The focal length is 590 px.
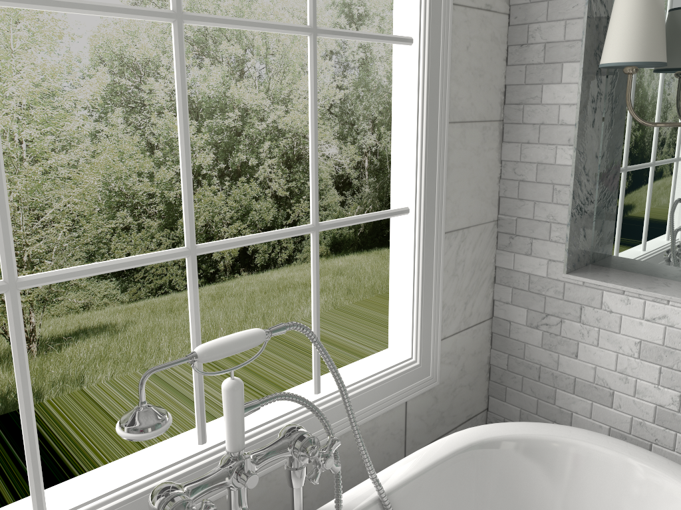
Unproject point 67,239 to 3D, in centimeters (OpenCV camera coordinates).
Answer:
(-283, 9, 610)

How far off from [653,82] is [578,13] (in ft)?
1.10

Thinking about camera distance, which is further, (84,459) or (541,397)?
(84,459)

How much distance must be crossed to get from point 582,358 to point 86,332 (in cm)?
568

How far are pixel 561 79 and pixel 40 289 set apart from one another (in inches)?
223

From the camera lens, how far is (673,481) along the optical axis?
157 centimetres

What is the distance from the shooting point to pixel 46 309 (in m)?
6.07

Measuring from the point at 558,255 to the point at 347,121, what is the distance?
6734 millimetres

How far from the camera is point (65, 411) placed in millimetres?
5990

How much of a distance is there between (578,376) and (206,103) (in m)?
5.82

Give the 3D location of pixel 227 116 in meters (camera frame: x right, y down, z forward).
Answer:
(-1.37, -1.39, 7.17)

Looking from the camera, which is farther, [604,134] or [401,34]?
[604,134]

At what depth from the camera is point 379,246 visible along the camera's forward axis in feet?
30.9

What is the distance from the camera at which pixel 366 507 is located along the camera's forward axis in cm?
147

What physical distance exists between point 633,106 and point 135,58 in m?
5.55

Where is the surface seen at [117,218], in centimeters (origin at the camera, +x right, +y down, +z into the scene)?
(-243, -12, 643)

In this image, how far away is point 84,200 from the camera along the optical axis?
6.16 metres

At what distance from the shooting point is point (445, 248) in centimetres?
200

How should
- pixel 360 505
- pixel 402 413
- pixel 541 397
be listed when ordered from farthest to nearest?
pixel 541 397 → pixel 402 413 → pixel 360 505

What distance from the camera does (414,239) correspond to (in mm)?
1891

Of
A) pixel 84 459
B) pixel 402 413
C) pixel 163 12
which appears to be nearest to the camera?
pixel 163 12

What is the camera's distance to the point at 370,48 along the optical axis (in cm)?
863

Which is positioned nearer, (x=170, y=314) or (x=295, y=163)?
(x=170, y=314)
